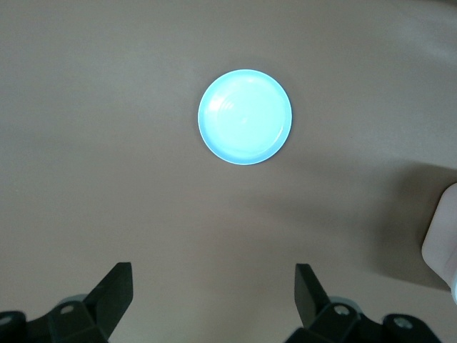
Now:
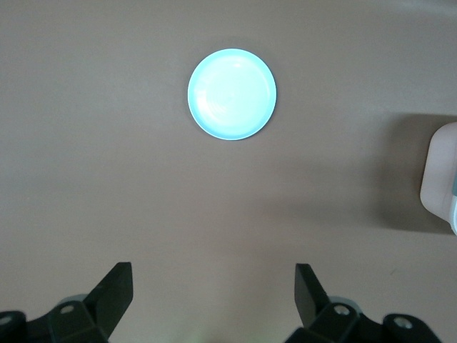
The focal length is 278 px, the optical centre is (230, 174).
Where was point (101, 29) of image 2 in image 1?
[117, 27]
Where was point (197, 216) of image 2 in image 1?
[190, 235]
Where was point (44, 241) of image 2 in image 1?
[28, 236]
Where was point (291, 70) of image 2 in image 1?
[310, 100]
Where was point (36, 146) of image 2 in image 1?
[33, 138]
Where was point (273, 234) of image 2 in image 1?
[266, 263]
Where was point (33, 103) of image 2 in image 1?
[35, 93]
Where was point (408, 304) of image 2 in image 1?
out of view
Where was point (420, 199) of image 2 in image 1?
[422, 252]
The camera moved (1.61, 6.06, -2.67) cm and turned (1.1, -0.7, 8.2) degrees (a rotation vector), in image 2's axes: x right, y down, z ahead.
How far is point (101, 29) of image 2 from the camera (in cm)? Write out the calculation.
Match in image 1: (117, 27)
Lens distortion: small
Corrected for the turn = (117, 27) rotated by (-1.1, 0.7, -8.2) degrees = (103, 52)
Disparity in y = 52 − 29 = 23 px
Pixels from centre = 52 − 174 = -122 px
Depth = (focal length × move down − pixels from centre × move ahead) / disparity = (278 × 6.06 − (-122) × (-2.67)) / 23 = (1684.68 − 325.74) / 23 = 1358.94 / 23 = 59.1 cm
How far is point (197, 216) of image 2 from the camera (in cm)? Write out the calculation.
Match in image 1: (190, 235)
Lens distortion: small
Corrected for the turn = (190, 235) rotated by (-1.1, 0.7, -8.2) degrees = (203, 245)
Disparity in y = 245 − 216 = 29 px
Pixels from centre = 245 − 174 = 71 px
Depth = (focal length × move down − pixels from centre × move ahead) / disparity = (278 × 6.06 − 71 × (-2.67)) / 29 = (1684.68 − (-189.57)) / 29 = 1874.25 / 29 = 64.6 cm
